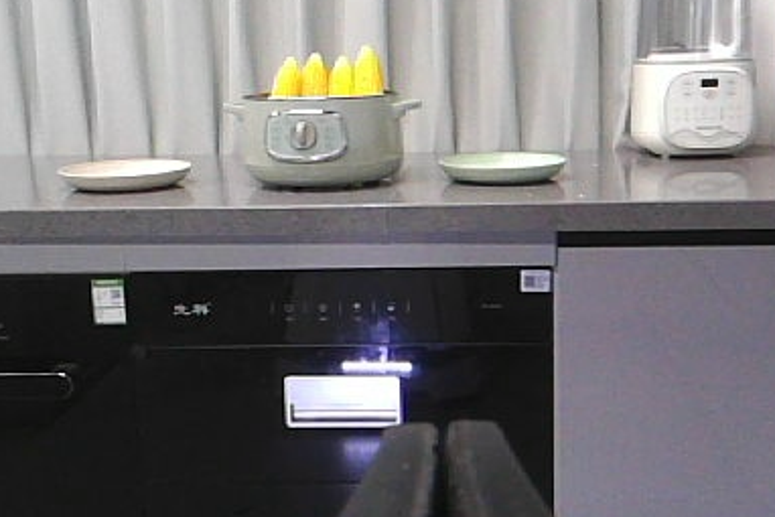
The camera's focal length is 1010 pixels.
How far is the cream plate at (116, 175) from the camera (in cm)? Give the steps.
Actual span ≈ 17.3 cm
Edge pixels: (66, 179), (189, 170)
Span in pixels = √((189 − 66)² + (179 − 170)²) = 123 px
Depth = focal length × actual span ÷ span in pixels = 1010 × 17.3 ÷ 123 = 142.1 cm
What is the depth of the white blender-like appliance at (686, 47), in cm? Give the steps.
Actual span ≈ 20.4 cm
Edge pixels: (638, 47), (749, 47)
Span in pixels = 749 − 638 = 111 px
Depth = focal length × actual span ÷ span in pixels = 1010 × 20.4 ÷ 111 = 185.6 cm
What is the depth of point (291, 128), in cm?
141.5
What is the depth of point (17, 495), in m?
1.45
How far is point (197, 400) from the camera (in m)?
1.41
